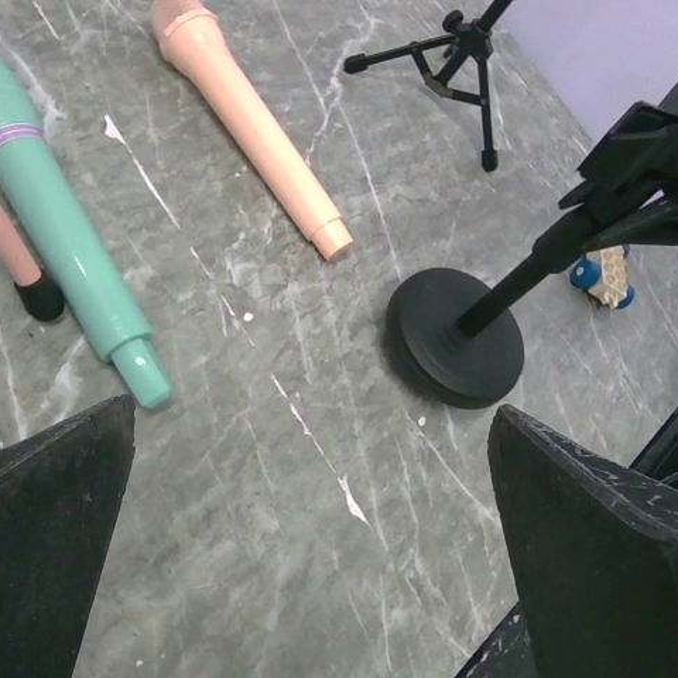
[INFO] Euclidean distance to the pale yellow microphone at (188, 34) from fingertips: 0.39 m
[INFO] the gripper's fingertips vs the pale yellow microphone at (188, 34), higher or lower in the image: lower
